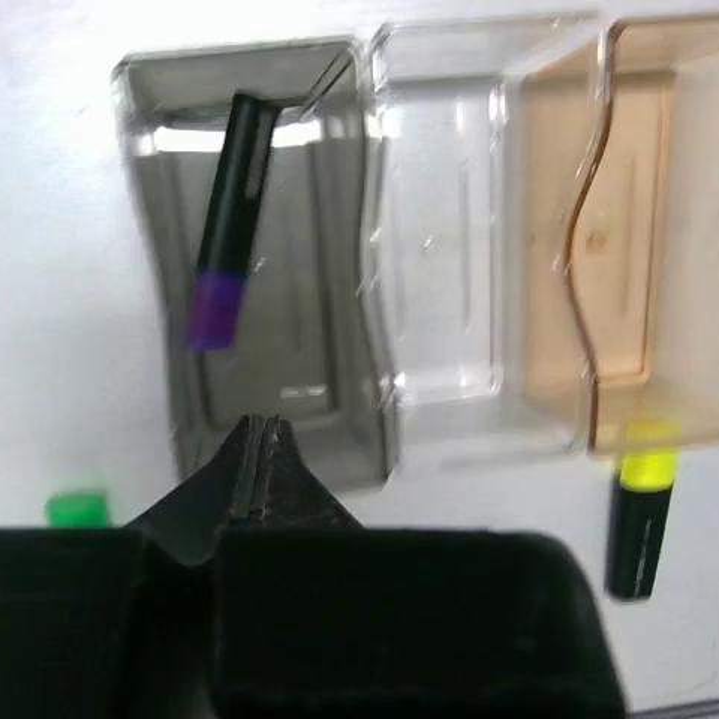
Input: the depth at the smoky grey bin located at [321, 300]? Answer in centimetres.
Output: 27.4 centimetres.
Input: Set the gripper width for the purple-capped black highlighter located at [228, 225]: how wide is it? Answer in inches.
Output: 0.8 inches.
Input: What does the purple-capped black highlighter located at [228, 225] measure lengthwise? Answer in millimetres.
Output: 107 millimetres.
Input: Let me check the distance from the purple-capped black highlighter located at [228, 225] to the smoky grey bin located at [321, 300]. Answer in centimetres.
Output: 5.8 centimetres.
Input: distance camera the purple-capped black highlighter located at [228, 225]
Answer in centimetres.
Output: 24.2 centimetres.
